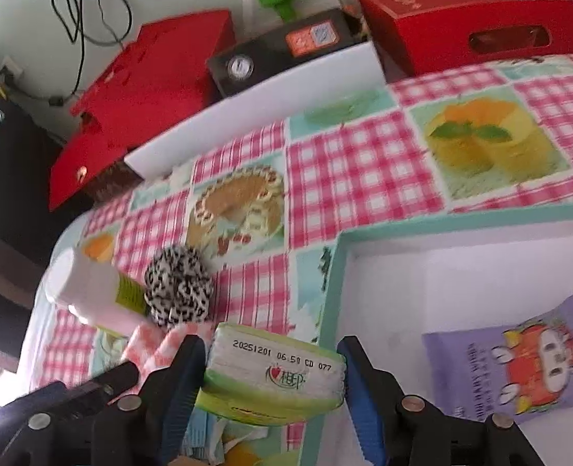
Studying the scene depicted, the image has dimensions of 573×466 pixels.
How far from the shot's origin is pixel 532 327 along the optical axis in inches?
4.73

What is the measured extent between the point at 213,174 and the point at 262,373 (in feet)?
0.97

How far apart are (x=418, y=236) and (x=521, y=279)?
7.3cm

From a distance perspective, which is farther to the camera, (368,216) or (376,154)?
(376,154)

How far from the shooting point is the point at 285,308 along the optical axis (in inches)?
8.75

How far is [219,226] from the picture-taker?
304mm

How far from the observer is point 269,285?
24.0cm

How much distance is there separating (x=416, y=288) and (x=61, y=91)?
2.980 feet

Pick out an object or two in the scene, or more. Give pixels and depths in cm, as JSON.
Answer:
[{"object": "green tissue pack", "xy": [275, 375], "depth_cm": 9.2}, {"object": "purple snack packet", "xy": [515, 365], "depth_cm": 11.7}, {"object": "teal-rimmed tray", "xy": [331, 287], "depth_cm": 18.1}, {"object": "food-print checked tablecloth", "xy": [344, 174], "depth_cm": 26.7}]

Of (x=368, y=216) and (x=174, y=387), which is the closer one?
(x=174, y=387)

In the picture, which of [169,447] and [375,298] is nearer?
[169,447]

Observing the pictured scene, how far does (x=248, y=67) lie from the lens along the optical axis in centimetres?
35.6

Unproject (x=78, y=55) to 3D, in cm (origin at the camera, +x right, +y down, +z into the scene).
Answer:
(-49.1, -44.7, 56.1)

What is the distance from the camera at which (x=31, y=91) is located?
1.995 ft

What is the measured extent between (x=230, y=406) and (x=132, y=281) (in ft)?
0.68

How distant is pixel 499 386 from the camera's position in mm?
116

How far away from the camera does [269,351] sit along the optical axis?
98 millimetres

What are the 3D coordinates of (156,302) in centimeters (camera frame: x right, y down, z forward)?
(-10.4, 5.4, 23.4)
